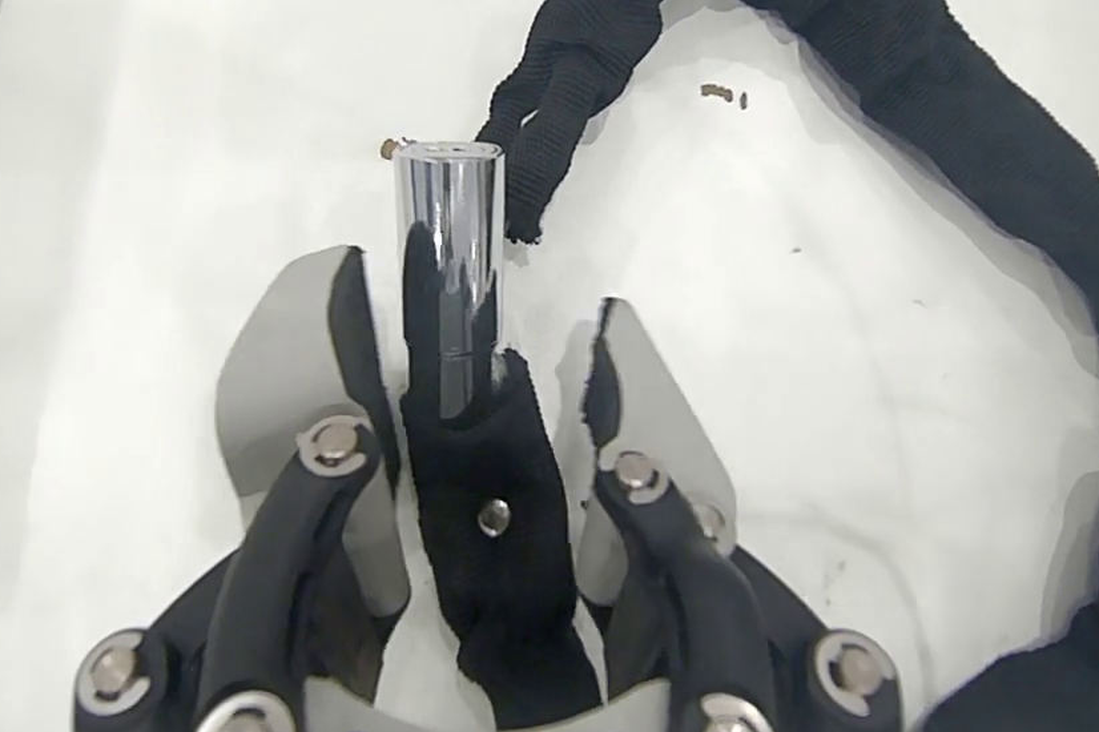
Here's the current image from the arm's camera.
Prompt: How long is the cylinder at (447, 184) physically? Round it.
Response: about 2 inches

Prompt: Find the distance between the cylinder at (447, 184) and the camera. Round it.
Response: about 4 inches

